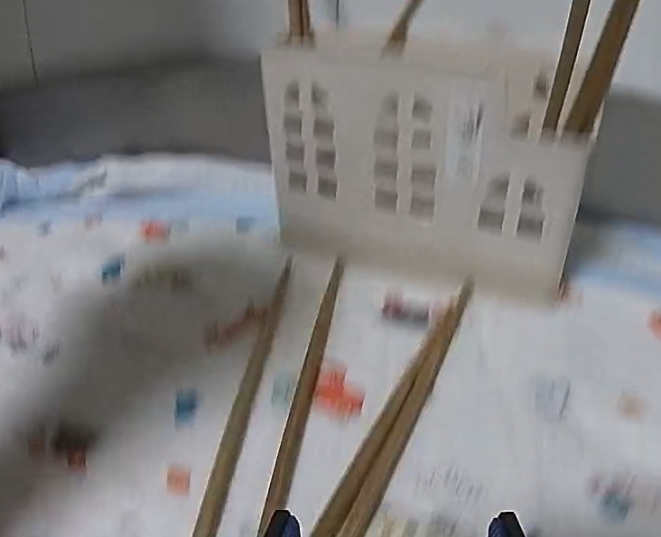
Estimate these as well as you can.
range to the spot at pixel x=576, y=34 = 222 mm.
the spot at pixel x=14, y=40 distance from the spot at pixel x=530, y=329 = 573 mm.
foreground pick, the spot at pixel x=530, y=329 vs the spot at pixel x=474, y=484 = The spot at pixel x=474, y=484.
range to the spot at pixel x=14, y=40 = 494 mm.
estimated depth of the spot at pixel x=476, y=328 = 300 mm.
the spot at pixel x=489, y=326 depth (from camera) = 303 mm.
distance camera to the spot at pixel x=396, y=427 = 242 mm.
